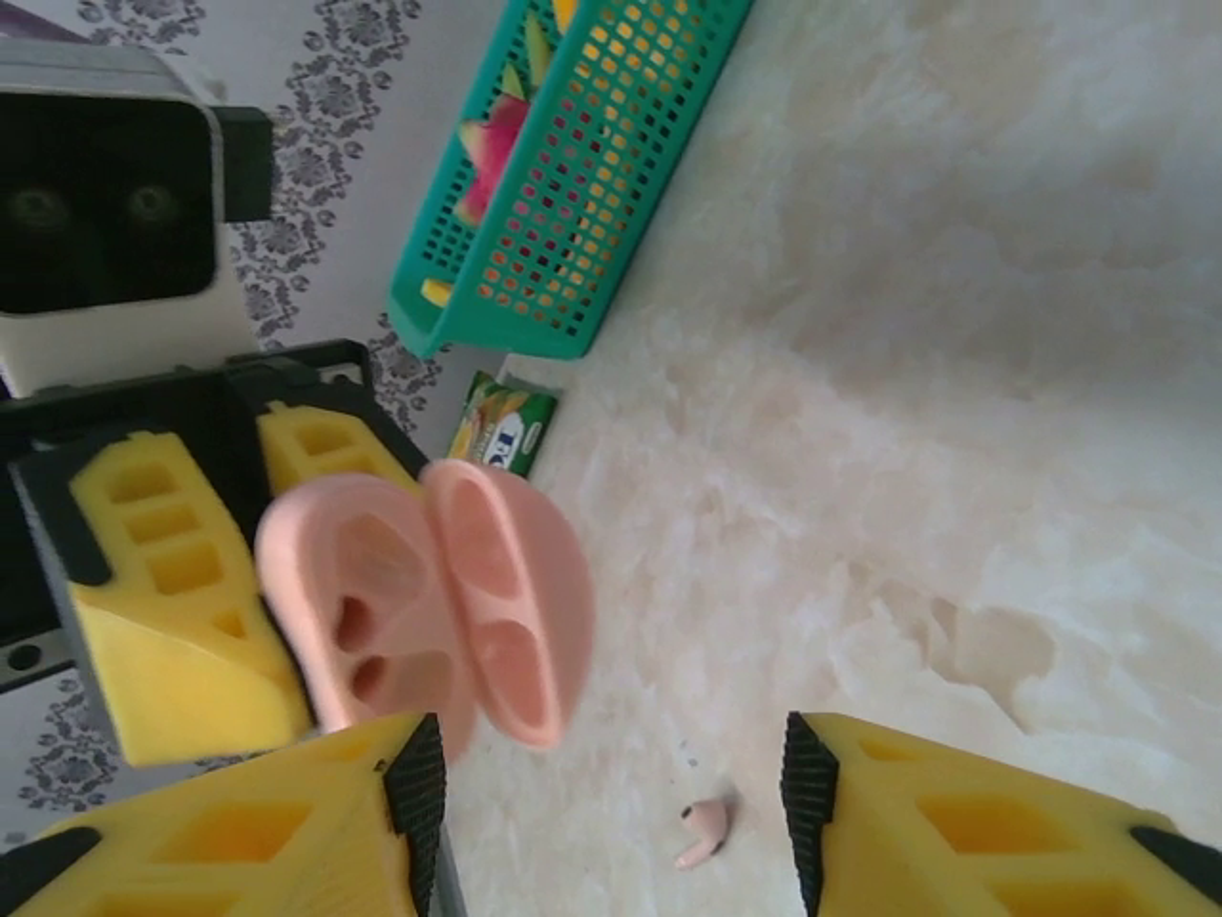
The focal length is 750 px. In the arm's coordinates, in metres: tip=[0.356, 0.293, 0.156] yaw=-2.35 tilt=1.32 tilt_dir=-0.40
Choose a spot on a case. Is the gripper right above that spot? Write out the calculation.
Case: at (430, 602)
Spot straight below the gripper: (1179, 872)
Offset right in the image ≈ -0.021 m
Offset up in the image ≈ 0.024 m
Image right, in the arm's axes = (cos(yaw), sin(yaw)) = (cos(-2.35), sin(-2.35)) = (-0.703, -0.711)
Image up, in the arm's axes = (-sin(yaw), cos(yaw)) = (0.711, -0.703)
Move = offset right · image right + offset up · image up = -0.021 · (-0.703, -0.711) + 0.024 · (0.711, -0.703) = (0.032, -0.002) m
Target = tip + move = (0.356, 0.293) + (0.032, -0.002) = (0.388, 0.291) m
Distance to move = √(0.032² + (-0.002)²) = 0.032 m
Lined up (within 0.02 m)? 0.032 ≥ 0.02, so no
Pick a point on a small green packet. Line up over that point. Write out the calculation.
Small green packet: at (512, 421)
Spot straight below the gripper: (1179, 872)
Offset right in the image ≈ -0.284 m
Offset up in the image ≈ 0.322 m
Image right, in the arm's axes = (cos(yaw), sin(yaw)) = (cos(-2.35), sin(-2.35)) = (-0.703, -0.711)
Image up, in the arm's axes = (-sin(yaw), cos(yaw)) = (0.711, -0.703)
Move = offset right · image right + offset up · image up = -0.284 · (-0.703, -0.711) + 0.322 · (0.711, -0.703) = (0.429, -0.024) m
Target = tip + move = (0.356, 0.293) + (0.429, -0.024) = (0.785, 0.269) m
Distance to move = √(0.429² + (-0.024)²) = 0.430 m
Lined up before the move (within 0.02 m)? 0.430 ≥ 0.02, so no
